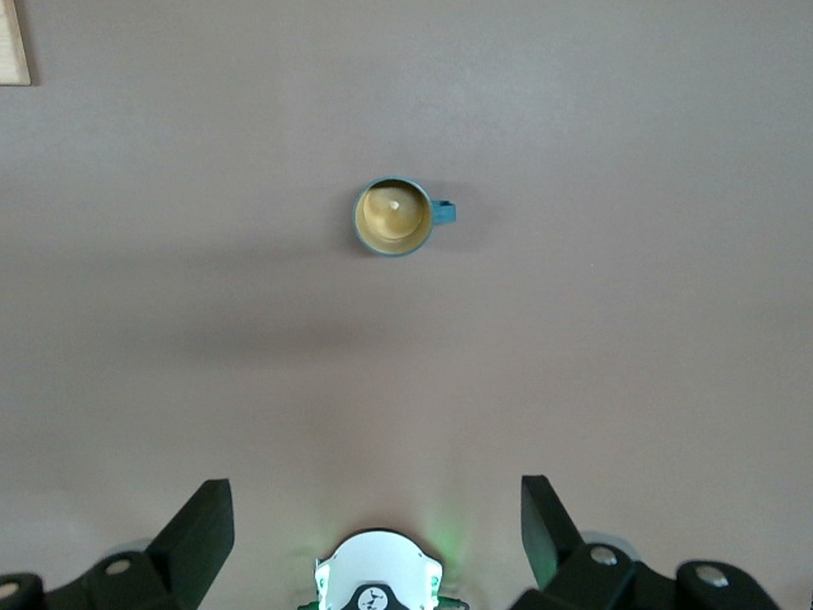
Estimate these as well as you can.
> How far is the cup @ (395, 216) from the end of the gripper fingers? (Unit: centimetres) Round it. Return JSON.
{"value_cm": 45}
